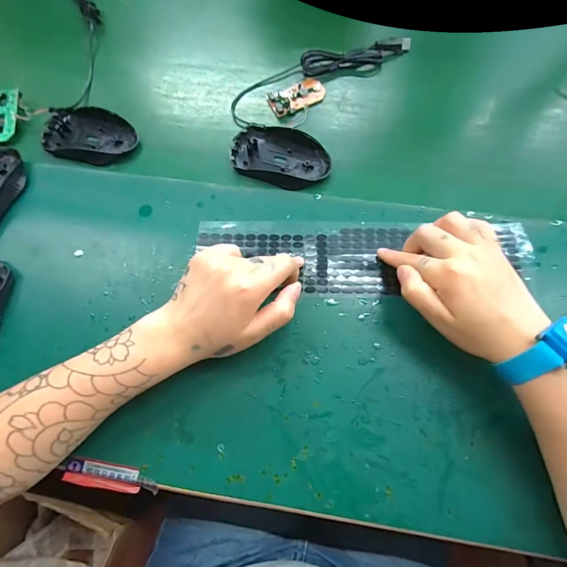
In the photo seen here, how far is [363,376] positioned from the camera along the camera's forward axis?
1.043 feet

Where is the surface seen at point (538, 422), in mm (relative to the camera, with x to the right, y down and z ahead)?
(193, 105, 261)

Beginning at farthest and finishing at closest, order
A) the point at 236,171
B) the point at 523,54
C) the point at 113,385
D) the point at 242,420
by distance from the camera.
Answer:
the point at 523,54 > the point at 236,171 > the point at 242,420 > the point at 113,385

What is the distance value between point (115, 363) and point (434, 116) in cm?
87.6

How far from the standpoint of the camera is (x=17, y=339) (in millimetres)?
342

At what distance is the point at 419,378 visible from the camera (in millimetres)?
313

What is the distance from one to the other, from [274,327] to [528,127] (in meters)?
0.799

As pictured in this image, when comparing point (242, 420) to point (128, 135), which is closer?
point (242, 420)

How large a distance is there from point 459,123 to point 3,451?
978 millimetres

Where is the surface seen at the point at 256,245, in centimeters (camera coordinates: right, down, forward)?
(-2.8, -4.0, 35.9)

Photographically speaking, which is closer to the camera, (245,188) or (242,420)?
(242,420)

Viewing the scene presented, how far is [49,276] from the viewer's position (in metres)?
0.358

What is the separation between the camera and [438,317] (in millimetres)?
274

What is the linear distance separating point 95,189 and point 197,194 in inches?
4.41

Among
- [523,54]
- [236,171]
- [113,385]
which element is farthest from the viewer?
[523,54]

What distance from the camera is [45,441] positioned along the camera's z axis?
10.32 inches

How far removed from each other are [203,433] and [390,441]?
6.46 inches

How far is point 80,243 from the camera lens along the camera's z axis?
0.369 metres

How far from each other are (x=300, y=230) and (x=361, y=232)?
63mm

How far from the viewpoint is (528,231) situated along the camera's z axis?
0.359m

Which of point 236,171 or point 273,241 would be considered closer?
point 273,241

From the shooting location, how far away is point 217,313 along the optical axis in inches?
10.58

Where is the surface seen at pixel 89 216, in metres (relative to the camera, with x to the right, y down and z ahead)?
(-0.210, -0.073, 0.375)
